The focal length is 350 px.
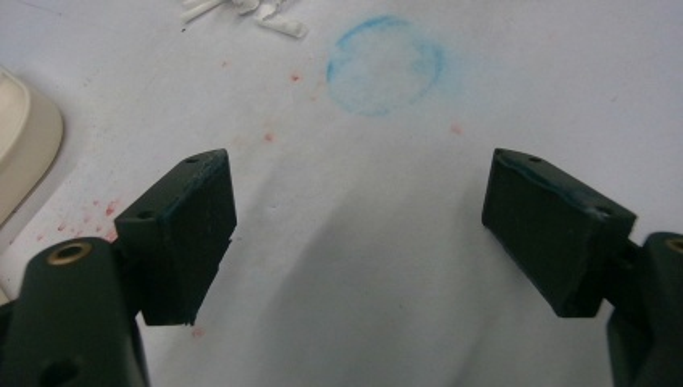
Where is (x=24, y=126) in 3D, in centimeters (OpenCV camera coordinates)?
(-14.5, -3.1, 15.9)

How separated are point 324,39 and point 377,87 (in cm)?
3.9

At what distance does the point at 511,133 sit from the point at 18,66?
292 mm

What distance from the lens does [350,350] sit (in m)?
0.100

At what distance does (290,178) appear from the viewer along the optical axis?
5.09 inches

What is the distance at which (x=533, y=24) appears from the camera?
0.408ft

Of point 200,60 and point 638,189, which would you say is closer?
point 638,189

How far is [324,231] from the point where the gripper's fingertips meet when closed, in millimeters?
22

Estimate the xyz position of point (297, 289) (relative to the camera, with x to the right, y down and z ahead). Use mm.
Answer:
(-14, 31, 112)

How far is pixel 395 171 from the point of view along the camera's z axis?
0.388 ft

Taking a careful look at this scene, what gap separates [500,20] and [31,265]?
0.155 m

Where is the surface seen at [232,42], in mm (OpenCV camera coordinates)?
(-53, -73, 169)

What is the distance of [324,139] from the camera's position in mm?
132

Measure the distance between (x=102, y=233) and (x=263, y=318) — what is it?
3.38 inches

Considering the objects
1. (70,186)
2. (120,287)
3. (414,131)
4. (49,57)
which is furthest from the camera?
(49,57)

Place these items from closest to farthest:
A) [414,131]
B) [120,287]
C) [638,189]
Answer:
[120,287] → [638,189] → [414,131]

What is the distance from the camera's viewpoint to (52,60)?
0.214 meters

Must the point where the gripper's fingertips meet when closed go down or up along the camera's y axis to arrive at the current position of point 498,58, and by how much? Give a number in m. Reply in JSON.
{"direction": "up", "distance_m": 0.043}

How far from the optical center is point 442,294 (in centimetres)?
9.9

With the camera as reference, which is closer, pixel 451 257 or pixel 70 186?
pixel 451 257

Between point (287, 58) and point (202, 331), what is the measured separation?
0.114m

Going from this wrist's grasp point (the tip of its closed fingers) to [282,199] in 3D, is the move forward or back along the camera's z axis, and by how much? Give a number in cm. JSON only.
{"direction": "forward", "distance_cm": 1.9}

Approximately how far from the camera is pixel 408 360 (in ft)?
0.312

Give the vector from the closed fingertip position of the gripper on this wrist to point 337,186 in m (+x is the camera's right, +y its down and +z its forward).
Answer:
(-0.006, 0.002, 0.015)

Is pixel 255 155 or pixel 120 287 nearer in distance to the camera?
pixel 120 287

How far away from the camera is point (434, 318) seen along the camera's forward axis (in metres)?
0.097

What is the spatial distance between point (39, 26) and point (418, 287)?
0.988 ft
